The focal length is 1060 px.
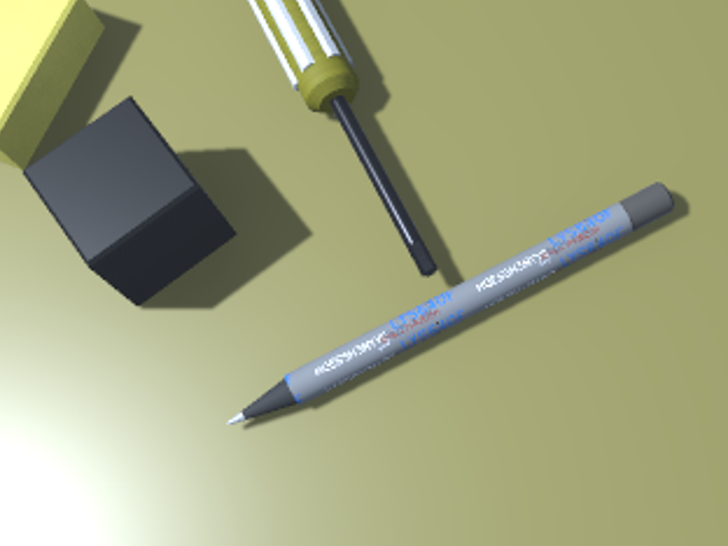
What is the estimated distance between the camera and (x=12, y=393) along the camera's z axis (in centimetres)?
33.1

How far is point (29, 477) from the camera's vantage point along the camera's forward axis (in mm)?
321

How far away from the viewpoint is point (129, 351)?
32.9 centimetres

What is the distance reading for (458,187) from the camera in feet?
1.077

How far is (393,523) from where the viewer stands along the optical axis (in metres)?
0.297

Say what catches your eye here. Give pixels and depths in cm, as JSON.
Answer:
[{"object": "screwdriver", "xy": [309, 47], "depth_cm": 33.2}, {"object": "block", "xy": [129, 204], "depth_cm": 30.3}, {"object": "pen", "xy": [463, 302], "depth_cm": 30.5}]

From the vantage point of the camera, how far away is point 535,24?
0.343 metres
